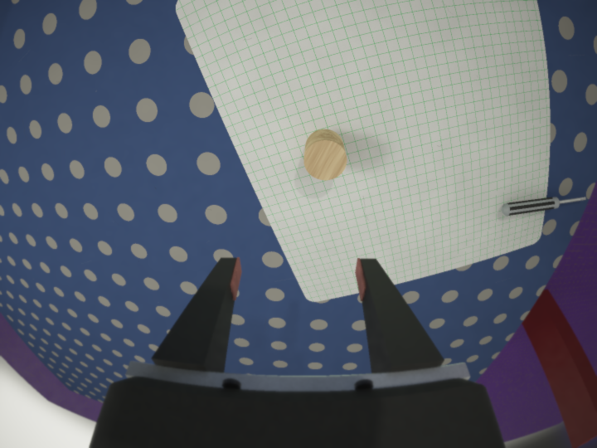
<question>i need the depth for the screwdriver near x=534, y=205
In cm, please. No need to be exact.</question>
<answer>23cm</answer>
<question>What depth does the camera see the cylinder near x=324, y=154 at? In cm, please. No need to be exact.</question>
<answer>20cm</answer>
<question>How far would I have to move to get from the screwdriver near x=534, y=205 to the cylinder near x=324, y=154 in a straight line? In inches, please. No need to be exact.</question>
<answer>8in</answer>
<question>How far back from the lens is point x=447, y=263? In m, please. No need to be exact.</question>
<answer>0.29m</answer>
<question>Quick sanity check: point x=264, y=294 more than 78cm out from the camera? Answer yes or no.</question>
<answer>no</answer>
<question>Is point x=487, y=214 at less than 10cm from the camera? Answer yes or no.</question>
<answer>no</answer>
